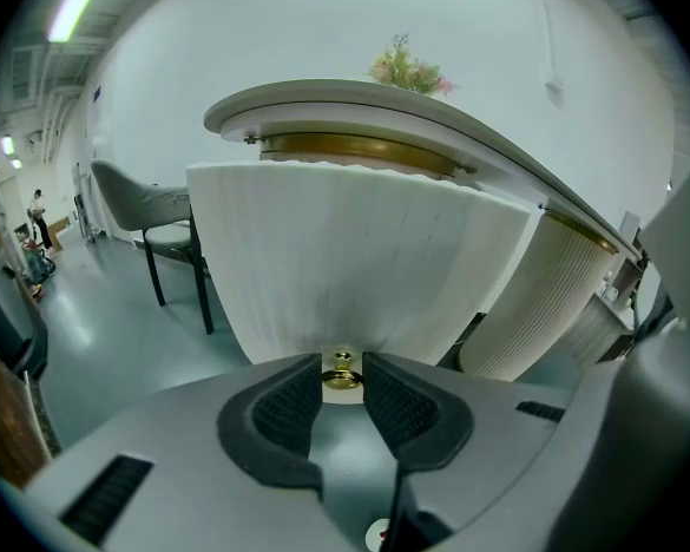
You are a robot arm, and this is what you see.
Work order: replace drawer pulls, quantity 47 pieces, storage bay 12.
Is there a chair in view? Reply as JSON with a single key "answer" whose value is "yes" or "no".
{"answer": "yes"}
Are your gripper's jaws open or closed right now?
Open
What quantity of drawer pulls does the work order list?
47 pieces
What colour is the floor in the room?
Grey-green
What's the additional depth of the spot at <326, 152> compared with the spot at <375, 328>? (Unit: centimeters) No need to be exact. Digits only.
9
